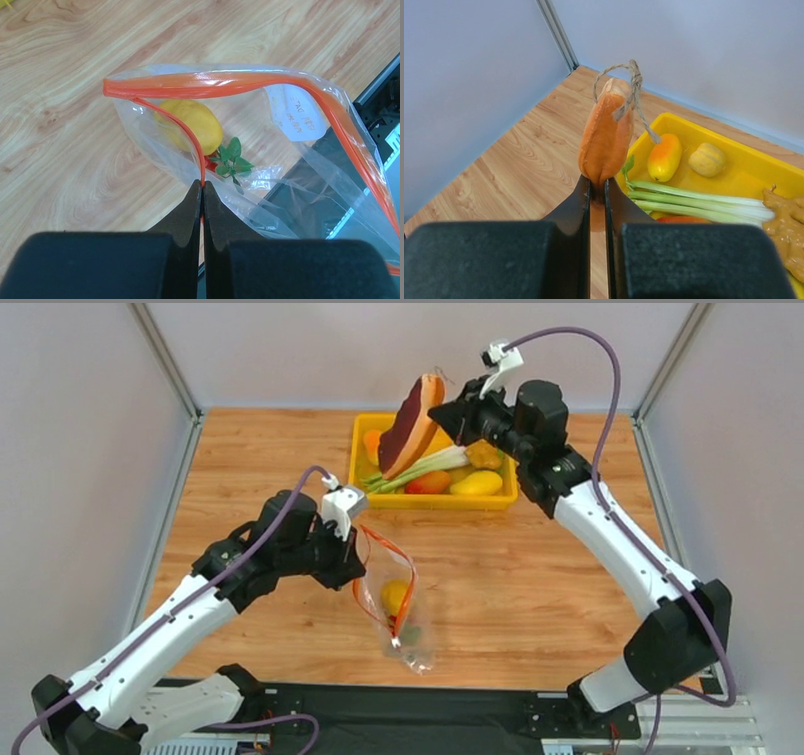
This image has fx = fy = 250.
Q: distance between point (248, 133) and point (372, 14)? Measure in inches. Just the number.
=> 12.7
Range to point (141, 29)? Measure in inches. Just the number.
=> 13.0
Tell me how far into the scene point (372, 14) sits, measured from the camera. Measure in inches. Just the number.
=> 17.1
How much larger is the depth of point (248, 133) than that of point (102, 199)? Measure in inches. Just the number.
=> 2.1
